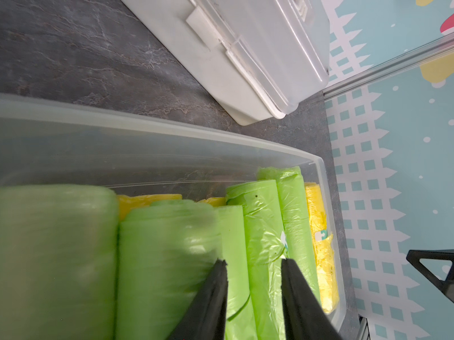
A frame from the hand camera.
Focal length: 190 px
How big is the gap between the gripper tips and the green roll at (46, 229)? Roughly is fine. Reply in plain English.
Distance from the claw tips to the green roll at (46, 229) is estimated at 8 centimetres.
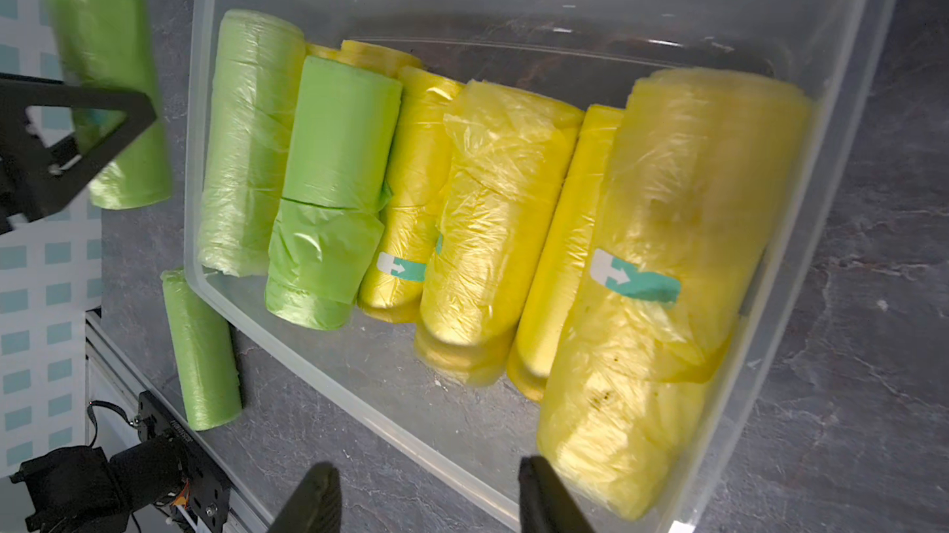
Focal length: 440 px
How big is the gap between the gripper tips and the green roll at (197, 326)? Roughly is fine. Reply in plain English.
Distance from the claw tips to the green roll at (197, 326) is estimated at 38 centimetres.
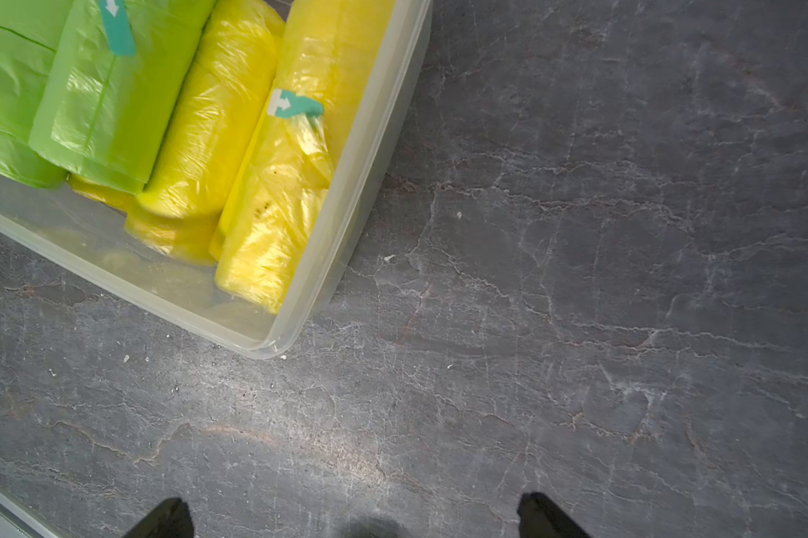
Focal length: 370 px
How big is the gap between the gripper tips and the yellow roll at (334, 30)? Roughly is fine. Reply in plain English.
Distance from the claw tips to the yellow roll at (334, 30) is estimated at 16 centimetres.
